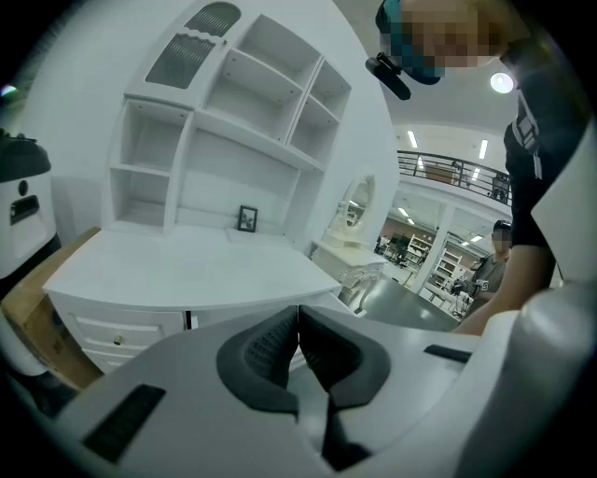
Where along the depth axis is the spot at <214, 135>, counting from the camera?
Options: 0.18m | 1.11m | 0.60m | 0.33m
0.60m
Which is closer: the spot at <361, 306>, the spot at <399, 262>?
Options: the spot at <399, 262> | the spot at <361, 306>
the spot at <361, 306>
Work out how far the spot at <198, 139> is from the camera's viewpoint.
Options: 0.92m | 0.35m | 0.57m
0.57m
